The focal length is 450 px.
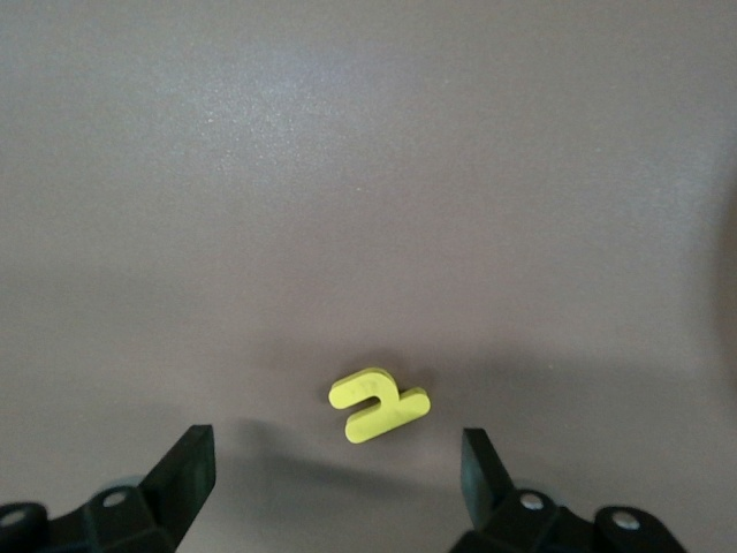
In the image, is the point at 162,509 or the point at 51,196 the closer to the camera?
the point at 162,509

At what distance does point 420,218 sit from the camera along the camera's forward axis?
16.8 cm

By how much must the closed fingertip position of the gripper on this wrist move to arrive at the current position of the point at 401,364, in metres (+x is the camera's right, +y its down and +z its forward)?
(0.022, -0.026, 0.008)

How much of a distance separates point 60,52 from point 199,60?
54mm

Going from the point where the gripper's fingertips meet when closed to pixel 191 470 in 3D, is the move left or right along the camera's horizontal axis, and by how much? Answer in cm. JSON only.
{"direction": "left", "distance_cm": 4.3}

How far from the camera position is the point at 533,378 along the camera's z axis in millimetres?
171

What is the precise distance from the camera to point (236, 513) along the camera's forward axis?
178 millimetres

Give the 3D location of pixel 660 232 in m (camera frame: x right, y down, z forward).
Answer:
(0.109, -0.017, 0.166)

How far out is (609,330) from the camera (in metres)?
0.169

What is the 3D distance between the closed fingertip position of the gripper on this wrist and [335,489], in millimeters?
27

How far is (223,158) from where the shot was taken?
16.9cm

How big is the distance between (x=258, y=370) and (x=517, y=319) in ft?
0.334

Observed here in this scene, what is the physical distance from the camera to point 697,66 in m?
0.162

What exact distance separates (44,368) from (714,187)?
0.268 m

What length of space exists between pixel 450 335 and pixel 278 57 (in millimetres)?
124

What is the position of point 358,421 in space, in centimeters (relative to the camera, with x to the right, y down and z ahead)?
(-0.5, 5.3, 16.5)

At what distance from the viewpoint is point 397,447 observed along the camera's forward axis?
17.4cm

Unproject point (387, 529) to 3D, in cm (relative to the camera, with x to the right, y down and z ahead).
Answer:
(0.6, 10.0, 17.7)

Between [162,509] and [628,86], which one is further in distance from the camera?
[628,86]

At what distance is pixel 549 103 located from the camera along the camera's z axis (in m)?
0.164

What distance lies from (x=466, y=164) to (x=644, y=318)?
89mm

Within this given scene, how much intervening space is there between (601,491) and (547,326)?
6.9 centimetres

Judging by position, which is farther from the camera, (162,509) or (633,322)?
(633,322)

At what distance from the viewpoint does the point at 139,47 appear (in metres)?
0.167

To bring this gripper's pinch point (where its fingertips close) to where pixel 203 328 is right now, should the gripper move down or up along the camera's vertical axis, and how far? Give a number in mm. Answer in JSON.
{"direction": "up", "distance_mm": 40}
